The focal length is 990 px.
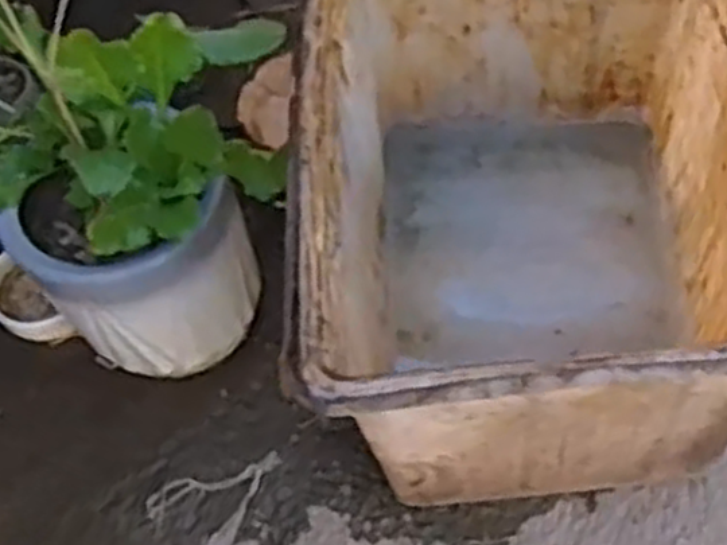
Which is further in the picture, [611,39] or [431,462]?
[611,39]

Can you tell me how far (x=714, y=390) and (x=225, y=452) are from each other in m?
0.684

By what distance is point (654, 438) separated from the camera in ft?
3.618

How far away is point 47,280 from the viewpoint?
4.123 ft

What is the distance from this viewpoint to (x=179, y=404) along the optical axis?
1429 mm

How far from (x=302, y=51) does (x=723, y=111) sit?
1.737 feet

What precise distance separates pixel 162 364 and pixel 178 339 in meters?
0.054

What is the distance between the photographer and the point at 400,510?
1321 millimetres

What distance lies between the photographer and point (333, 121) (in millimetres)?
1112

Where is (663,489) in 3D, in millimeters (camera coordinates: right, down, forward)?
(401, 292, 1289)

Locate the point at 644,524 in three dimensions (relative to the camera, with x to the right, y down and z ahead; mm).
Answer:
(367, 331, 1265)

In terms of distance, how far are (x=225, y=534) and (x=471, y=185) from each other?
2.018 feet

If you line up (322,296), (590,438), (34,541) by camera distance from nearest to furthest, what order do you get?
1. (322,296)
2. (590,438)
3. (34,541)

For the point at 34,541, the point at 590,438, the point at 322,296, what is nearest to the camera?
the point at 322,296

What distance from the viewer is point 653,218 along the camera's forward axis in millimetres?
1476

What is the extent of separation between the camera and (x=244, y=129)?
1525mm

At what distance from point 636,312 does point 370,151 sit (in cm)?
46.3

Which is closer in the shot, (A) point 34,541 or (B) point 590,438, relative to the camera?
(B) point 590,438

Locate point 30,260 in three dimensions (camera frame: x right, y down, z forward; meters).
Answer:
(-0.370, -0.016, 1.239)

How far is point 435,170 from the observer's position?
1.539 meters

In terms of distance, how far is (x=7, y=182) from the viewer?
1.264 meters

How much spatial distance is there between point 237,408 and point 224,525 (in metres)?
0.159
